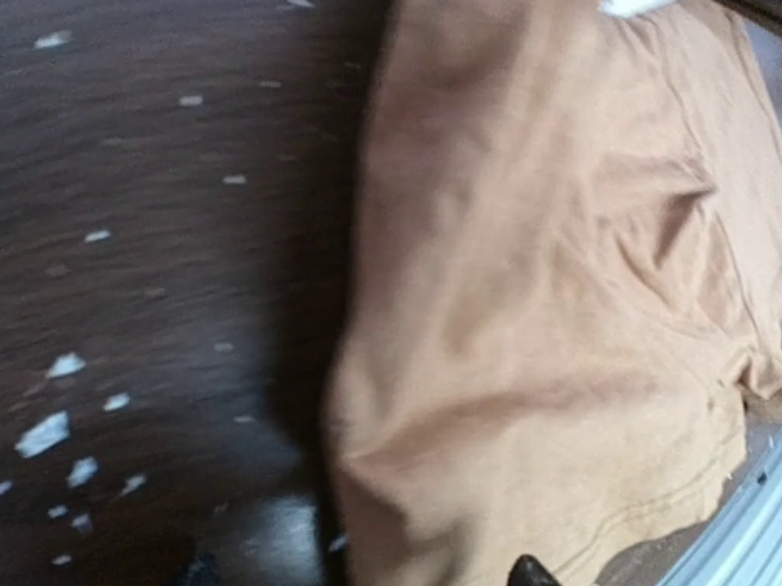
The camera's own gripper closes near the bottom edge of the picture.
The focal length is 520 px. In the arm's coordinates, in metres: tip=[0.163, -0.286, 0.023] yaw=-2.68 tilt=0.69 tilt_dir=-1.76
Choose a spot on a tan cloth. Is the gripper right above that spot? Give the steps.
Tan cloth: at (584, 219)
Where the gripper would land: (330, 558)
Error right in the image ~ 0.075 m
Error up in the image ~ 0.084 m
Image right, in the arm's axes = (cos(yaw), sin(yaw)) = (cos(-2.68), sin(-2.68)) = (-0.895, -0.445)
Image up, in the arm's axes = (-sin(yaw), cos(yaw)) = (0.445, -0.895)
Move = error right * image right + error up * image up = 0.075 * (-0.895, -0.445) + 0.084 * (0.445, -0.895) = (-0.030, -0.109) m
Target = tip + move = (0.163, -0.286) + (-0.030, -0.109) = (0.133, -0.395) m
Length of the move = sqrt((-0.030)**2 + (-0.109)**2) = 0.113 m
Lined up (within 0.02 m)? 0.113 >= 0.02, so no
